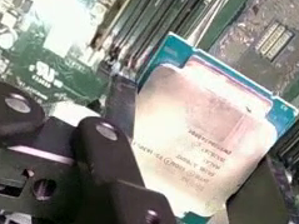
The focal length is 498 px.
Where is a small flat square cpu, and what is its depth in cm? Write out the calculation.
Pixel: (208, 140)
Edge pixels: (135, 96), (252, 171)
Size in the image = √((252 - 135)² + (171 - 96)²) = 139 px
Physical size ≈ 4.4 cm
Depth = focal length · physical size / size in the image = 498 · 4.4 / 139 = 15.8 cm
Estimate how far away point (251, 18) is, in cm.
25.9
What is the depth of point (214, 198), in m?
0.162
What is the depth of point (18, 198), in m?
0.106
